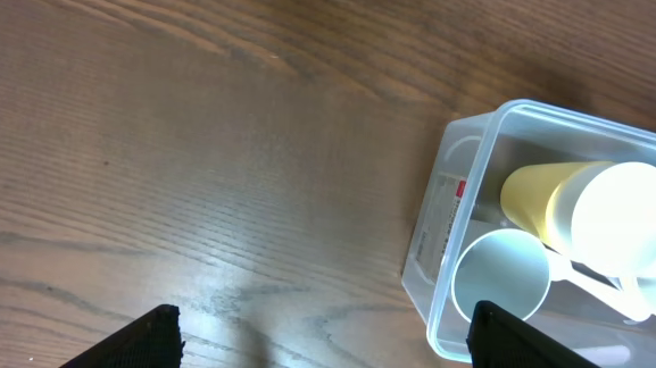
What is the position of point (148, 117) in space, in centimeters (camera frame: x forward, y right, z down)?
(30.2, -14.9, -5.5)

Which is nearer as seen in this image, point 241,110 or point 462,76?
point 241,110

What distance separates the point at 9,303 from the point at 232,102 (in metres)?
0.261

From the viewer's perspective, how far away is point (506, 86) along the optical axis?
339mm

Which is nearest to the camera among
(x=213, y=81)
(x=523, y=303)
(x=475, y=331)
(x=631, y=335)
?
(x=475, y=331)

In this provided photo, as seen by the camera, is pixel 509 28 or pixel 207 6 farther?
pixel 509 28

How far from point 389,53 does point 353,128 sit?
0.071 m

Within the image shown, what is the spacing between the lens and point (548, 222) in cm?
26.5

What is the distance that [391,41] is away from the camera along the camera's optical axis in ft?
1.050

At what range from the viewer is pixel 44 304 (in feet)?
1.023

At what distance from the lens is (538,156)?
0.348 metres

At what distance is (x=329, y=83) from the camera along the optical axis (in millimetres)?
318

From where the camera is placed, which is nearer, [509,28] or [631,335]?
[509,28]

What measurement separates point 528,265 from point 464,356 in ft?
0.276

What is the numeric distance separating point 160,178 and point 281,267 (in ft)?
0.429

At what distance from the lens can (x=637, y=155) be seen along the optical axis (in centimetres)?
28.6

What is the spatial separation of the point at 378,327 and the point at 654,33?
1.235 feet

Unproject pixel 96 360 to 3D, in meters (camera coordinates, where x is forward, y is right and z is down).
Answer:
(0.064, -0.042, 0.032)

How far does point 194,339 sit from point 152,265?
3.14 inches

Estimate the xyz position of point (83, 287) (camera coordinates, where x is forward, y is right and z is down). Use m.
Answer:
(0.314, -0.215, 0.091)

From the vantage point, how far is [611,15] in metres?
0.342

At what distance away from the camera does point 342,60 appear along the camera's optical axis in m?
0.317

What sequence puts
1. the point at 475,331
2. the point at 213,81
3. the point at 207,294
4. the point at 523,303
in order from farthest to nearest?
the point at 207,294, the point at 213,81, the point at 523,303, the point at 475,331
